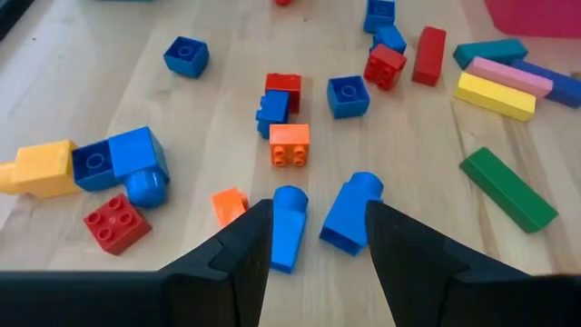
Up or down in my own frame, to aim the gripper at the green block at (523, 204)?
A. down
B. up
A
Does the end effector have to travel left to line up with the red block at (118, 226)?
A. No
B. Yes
B
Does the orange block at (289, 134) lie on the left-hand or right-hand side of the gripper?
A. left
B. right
A
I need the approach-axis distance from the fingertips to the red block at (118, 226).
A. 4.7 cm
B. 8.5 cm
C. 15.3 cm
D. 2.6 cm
B
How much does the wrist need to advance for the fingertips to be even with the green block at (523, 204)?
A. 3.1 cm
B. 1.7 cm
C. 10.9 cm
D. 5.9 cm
C
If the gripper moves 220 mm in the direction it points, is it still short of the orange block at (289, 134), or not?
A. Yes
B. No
B
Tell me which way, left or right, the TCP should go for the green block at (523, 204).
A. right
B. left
A
